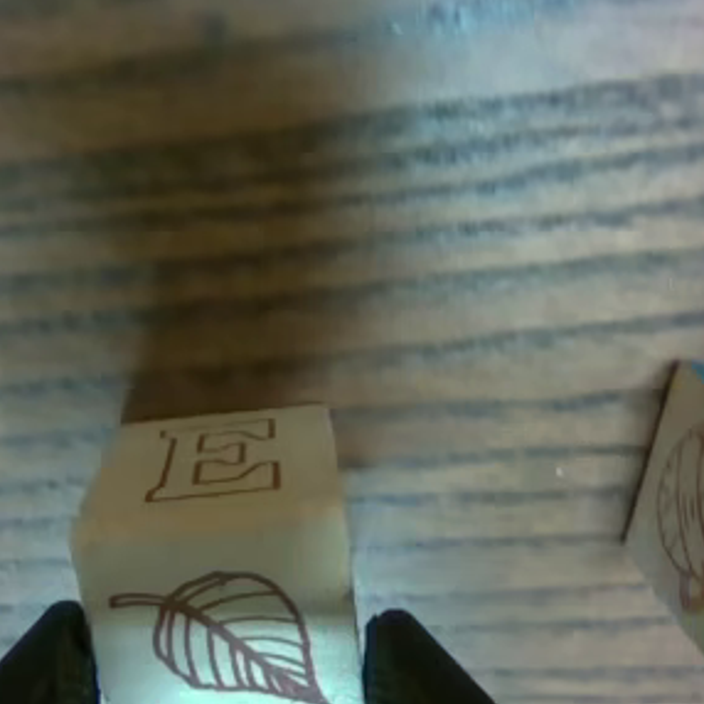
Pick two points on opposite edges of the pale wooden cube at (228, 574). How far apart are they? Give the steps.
Physical size ≈ 2.9 cm
Edges: (81, 589), (348, 562)
Apparent size = √((348 − 81)² + (589 − 562)²) = 268 px
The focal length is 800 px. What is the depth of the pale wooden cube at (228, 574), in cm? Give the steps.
Distance = focal length × physical size ÷ apparent size = 800 × 2.9 ÷ 268 = 8.7 cm
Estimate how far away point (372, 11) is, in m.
0.097
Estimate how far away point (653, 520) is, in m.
0.111
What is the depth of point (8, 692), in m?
0.068
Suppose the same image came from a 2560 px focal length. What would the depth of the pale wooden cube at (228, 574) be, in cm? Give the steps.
Distance = focal length × physical size ÷ apparent size = 2560 × 2.9 ÷ 268 = 27.7 cm
